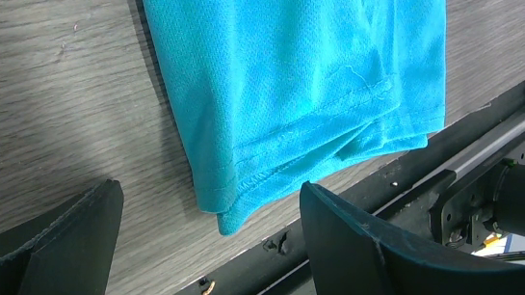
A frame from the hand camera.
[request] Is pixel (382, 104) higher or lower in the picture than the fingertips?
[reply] higher
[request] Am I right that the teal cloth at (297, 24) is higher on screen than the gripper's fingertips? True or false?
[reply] true
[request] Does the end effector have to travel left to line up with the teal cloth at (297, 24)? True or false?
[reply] false
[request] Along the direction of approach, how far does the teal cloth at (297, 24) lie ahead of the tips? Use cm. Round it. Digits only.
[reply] 7
